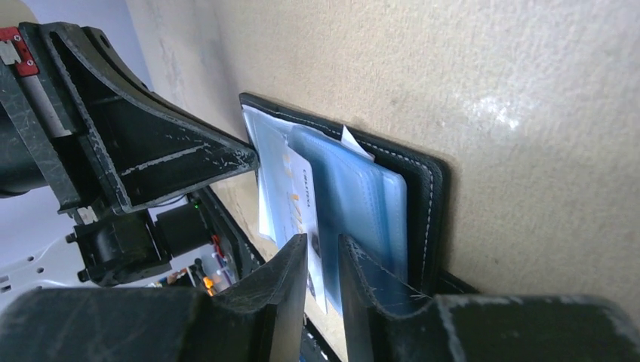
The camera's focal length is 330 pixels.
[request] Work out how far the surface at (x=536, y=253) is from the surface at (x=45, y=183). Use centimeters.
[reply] 23.2
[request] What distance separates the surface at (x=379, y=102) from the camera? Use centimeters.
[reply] 11.0
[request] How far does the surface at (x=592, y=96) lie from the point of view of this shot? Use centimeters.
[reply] 6.1
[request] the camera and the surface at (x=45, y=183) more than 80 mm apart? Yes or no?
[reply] yes
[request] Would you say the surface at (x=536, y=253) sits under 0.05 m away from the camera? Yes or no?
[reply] no
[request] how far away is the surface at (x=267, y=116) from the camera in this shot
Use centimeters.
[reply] 17.6
